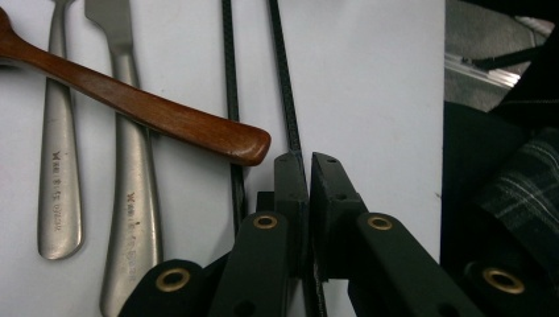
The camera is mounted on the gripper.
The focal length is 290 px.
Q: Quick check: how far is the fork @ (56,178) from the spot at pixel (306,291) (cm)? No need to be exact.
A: 10
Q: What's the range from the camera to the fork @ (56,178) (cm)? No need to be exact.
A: 10
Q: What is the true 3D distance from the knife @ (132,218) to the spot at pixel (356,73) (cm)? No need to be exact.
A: 13
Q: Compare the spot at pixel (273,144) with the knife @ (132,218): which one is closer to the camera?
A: knife @ (132,218)
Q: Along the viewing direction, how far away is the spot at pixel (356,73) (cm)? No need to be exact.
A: 15
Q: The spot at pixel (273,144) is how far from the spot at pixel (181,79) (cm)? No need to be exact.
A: 5
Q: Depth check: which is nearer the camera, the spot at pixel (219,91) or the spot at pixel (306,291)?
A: spot at pixel (306,291)
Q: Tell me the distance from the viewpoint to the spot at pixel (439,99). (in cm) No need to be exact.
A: 15
